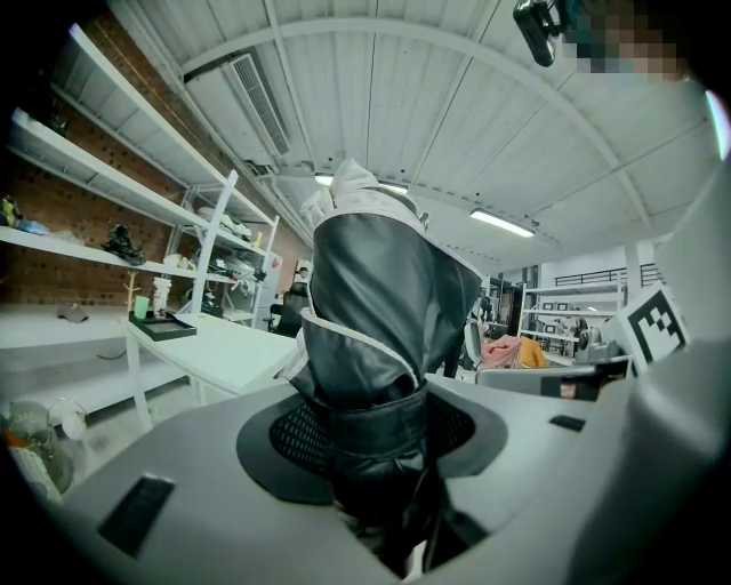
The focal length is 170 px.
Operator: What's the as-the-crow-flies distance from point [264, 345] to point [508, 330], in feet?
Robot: approximately 24.9 ft
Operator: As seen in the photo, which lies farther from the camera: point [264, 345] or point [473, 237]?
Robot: point [473, 237]
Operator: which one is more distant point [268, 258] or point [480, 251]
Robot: point [480, 251]
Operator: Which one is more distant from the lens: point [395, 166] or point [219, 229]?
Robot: point [395, 166]
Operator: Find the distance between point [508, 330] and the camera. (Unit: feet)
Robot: approximately 17.8 ft
